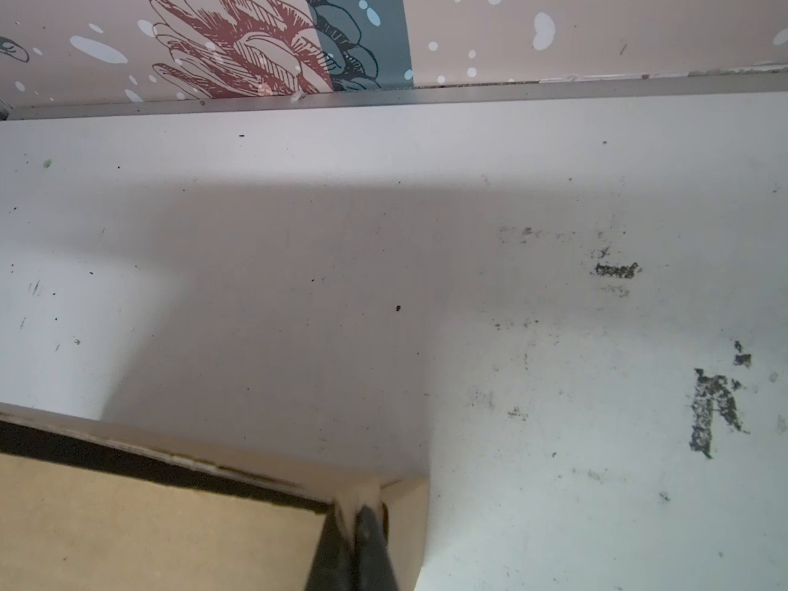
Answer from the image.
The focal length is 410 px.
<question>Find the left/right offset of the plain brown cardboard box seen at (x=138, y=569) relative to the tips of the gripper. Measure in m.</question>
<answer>0.066 left</answer>
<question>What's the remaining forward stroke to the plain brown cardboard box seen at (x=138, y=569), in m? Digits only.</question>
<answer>0.017</answer>
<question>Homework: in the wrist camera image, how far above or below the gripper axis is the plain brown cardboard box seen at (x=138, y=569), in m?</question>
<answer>0.042 down</answer>
